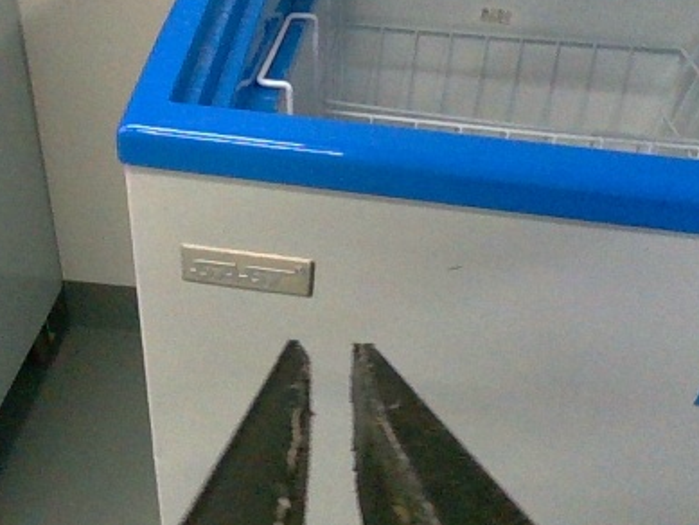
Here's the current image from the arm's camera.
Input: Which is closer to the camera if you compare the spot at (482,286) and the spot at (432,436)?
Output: the spot at (432,436)
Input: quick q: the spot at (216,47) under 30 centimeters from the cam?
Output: no
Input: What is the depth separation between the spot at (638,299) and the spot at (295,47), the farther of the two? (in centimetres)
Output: ~13 centimeters
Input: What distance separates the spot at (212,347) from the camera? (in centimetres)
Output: ~42 centimeters
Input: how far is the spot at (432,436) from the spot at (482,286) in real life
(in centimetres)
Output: ~30 centimeters
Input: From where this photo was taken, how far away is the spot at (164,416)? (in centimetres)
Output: ~46 centimeters
